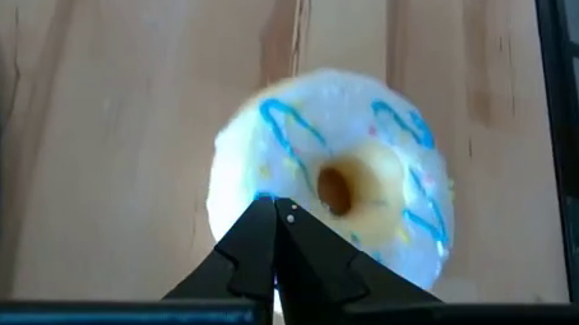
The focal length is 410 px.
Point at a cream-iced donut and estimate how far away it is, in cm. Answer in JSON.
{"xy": [324, 144], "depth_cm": 12.7}
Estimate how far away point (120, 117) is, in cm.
13.8
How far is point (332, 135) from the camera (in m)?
0.129
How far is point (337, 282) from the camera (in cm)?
6.5
